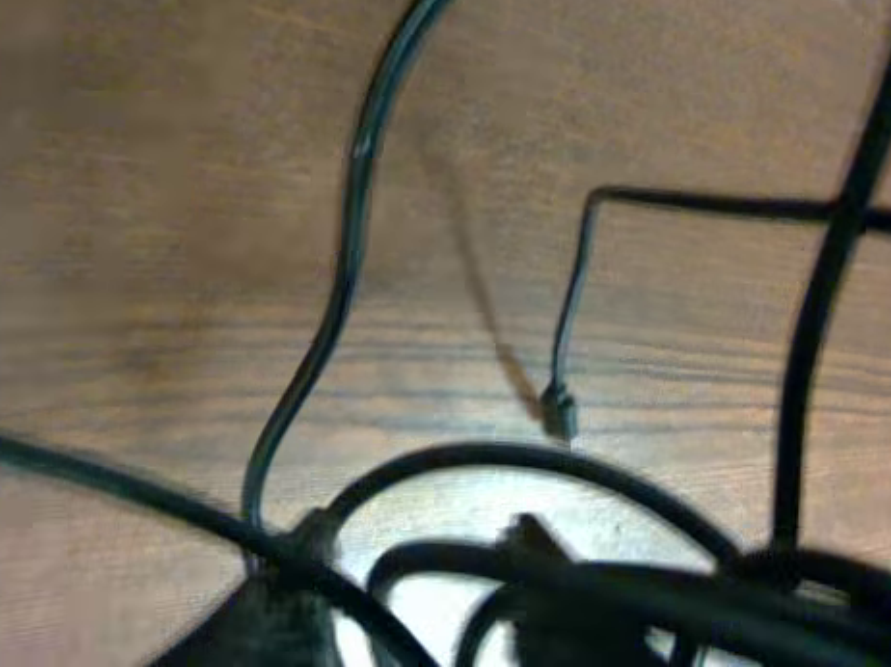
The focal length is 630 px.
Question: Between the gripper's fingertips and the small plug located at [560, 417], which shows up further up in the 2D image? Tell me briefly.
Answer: The small plug located at [560, 417] is further up in the 2D image.

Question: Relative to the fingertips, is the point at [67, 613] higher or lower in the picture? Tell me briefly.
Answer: The point at [67, 613] is lower in the picture.

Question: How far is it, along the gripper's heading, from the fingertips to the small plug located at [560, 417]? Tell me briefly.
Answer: 96 millimetres in the pointing direction.

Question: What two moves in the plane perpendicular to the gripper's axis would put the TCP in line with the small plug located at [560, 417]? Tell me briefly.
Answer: Go 41 millimetres right and 44 millimetres down.

